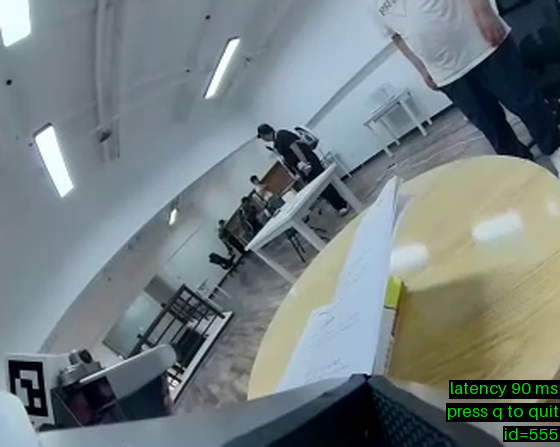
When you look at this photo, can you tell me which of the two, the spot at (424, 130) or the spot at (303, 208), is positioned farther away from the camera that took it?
the spot at (424, 130)
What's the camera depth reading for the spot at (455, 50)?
0.85m
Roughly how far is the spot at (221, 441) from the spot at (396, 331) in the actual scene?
0.23m
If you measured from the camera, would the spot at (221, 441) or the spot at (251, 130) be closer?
the spot at (221, 441)
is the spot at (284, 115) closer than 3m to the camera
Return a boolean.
false
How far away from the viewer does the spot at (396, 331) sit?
0.24m
